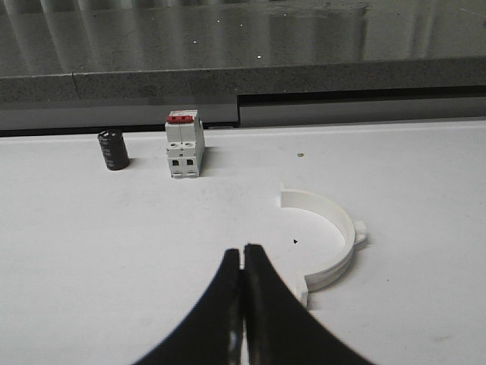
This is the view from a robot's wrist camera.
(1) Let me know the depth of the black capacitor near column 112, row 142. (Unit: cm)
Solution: 46.8 cm.
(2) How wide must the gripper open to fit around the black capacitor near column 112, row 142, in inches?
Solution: 1.1 in.
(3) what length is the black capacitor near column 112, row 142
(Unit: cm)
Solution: 5.1 cm.
